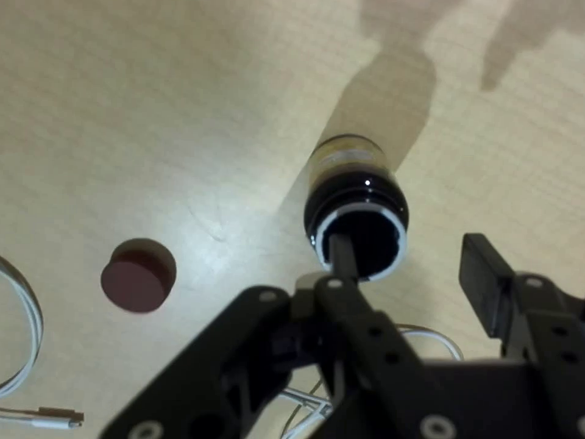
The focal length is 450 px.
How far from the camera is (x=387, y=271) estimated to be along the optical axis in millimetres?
180

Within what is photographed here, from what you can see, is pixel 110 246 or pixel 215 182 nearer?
pixel 215 182

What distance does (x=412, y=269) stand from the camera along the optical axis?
0.281 meters

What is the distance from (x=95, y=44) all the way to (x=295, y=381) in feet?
0.810

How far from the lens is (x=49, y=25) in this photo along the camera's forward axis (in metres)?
0.233

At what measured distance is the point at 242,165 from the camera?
10.16 inches

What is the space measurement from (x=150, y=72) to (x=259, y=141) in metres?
0.065

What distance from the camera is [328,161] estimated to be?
0.694ft

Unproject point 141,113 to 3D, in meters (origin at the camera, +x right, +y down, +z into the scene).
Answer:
(-0.081, -0.057, 0.249)

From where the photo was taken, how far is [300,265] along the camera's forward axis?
0.933ft

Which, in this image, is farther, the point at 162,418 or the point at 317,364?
the point at 317,364

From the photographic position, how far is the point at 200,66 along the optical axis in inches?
9.30

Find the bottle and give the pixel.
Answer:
(355, 189)

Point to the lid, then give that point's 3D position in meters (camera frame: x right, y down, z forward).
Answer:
[134,283], at (-0.091, 0.037, 0.268)

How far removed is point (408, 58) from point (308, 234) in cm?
11.0

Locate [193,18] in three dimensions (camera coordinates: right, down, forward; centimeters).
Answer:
(-4.8, -9.9, 22.6)

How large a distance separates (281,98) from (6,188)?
16.8 centimetres

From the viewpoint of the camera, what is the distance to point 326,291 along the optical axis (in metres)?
0.121
